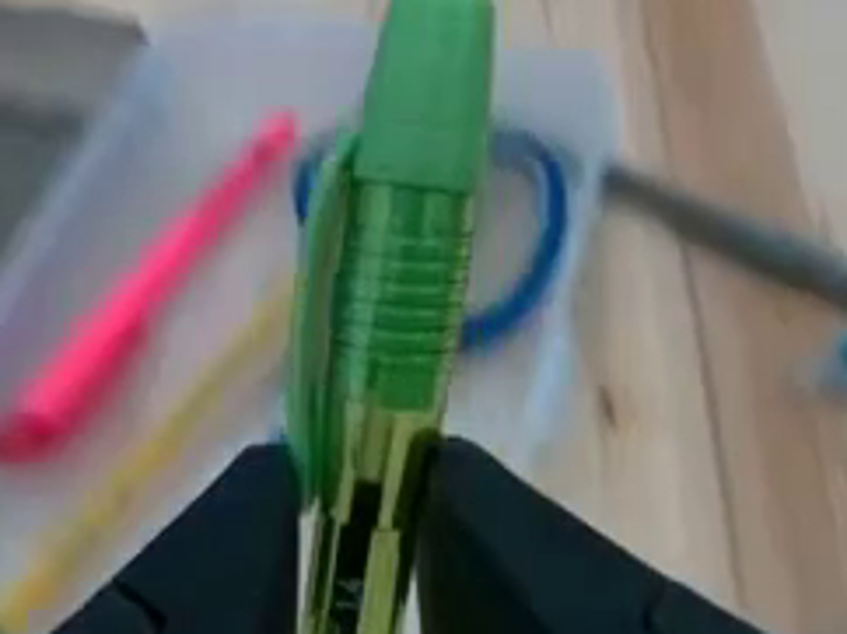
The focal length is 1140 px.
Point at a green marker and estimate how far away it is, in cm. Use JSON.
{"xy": [397, 187], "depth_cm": 9.4}
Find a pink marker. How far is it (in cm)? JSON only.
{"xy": [68, 387], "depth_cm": 27.8}
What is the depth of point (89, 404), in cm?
28.2
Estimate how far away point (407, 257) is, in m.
0.094
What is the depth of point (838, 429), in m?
0.263
